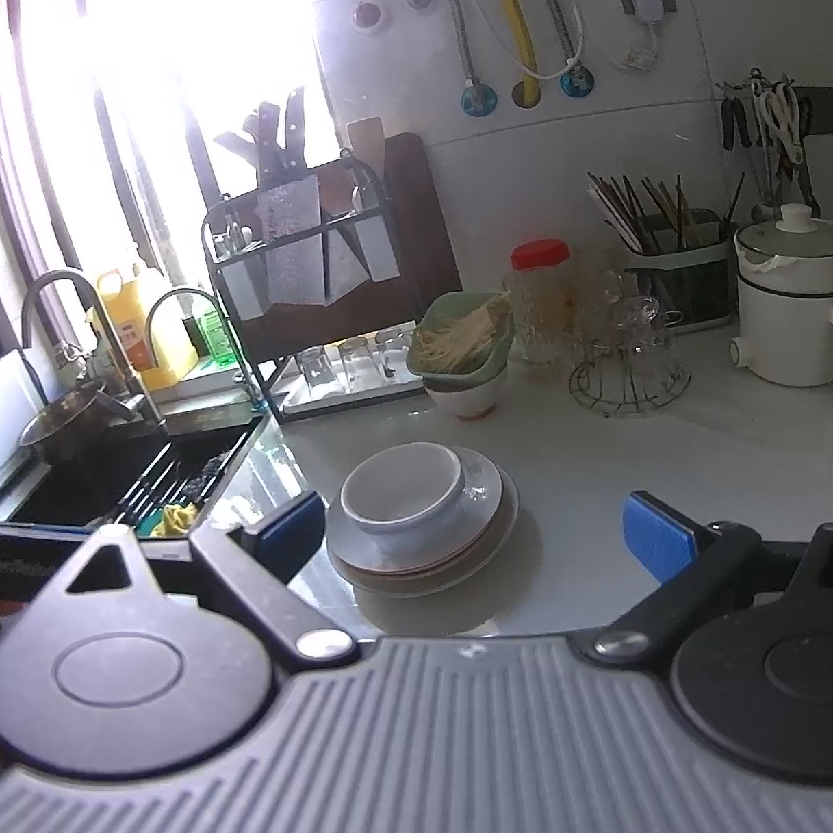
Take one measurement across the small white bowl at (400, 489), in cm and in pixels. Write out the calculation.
Real size ≈ 12.1 cm
Edge pixels: (342, 507), (462, 467)
Size in pixels = √((462 - 342)² + (507 - 467)²) = 126 px
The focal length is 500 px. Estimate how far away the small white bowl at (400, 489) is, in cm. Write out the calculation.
Depth = focal length · real size / size in pixels = 500 · 12.1 / 126 = 48.0 cm
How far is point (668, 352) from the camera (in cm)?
56.4
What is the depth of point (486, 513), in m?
0.44
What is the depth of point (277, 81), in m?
0.74
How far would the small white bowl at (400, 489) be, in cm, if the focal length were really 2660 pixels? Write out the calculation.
Depth = focal length · real size / size in pixels = 2660 · 12.1 / 126 = 255.4 cm
